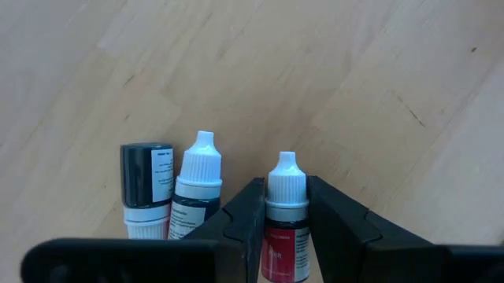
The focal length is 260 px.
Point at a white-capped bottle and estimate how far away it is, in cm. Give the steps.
Pixel: (197, 197)
Edges: (176, 183), (220, 189)
Span in pixels = √((220 - 176)² + (189 - 183)²) = 44 px
True span ≈ 1.5 cm
Distance from the camera = focal length · true span / span in pixels = 260 · 1.5 / 44 = 8.9 cm
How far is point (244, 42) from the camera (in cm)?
9.9
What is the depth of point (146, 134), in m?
0.100
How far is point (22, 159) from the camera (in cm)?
10.1
